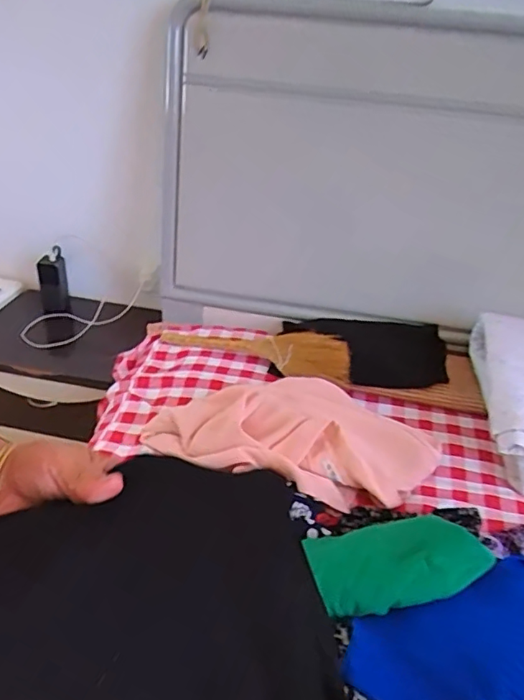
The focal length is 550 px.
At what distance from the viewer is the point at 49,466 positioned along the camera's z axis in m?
0.34

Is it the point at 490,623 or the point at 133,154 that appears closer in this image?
the point at 490,623

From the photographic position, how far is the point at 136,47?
45.79 inches

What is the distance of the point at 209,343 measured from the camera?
44.15 inches

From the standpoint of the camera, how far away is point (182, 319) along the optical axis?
1.26 m

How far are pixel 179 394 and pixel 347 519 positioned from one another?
0.39m

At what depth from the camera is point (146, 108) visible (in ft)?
3.79

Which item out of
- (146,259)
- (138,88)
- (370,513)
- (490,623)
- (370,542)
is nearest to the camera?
(490,623)

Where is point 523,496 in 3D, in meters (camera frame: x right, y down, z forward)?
(0.411, 0.230, 0.869)

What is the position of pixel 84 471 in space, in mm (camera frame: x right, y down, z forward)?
(-108, 73, 335)

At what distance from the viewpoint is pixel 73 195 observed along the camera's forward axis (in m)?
1.33

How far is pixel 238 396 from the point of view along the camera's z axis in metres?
0.94

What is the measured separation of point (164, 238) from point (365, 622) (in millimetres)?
913

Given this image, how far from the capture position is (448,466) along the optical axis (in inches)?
36.08

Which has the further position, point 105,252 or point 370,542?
point 105,252

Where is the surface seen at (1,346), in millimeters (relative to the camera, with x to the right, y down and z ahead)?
(-600, -7, 1276)

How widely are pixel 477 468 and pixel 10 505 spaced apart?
0.77 meters

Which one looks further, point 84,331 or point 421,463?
point 84,331

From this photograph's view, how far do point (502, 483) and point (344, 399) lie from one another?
0.28m

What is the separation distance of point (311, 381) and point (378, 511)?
0.26 meters

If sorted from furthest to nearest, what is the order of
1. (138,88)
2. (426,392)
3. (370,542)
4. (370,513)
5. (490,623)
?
(138,88) > (426,392) > (370,513) > (370,542) > (490,623)

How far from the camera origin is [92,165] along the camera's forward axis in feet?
4.22

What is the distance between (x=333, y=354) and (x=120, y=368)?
44.7 centimetres
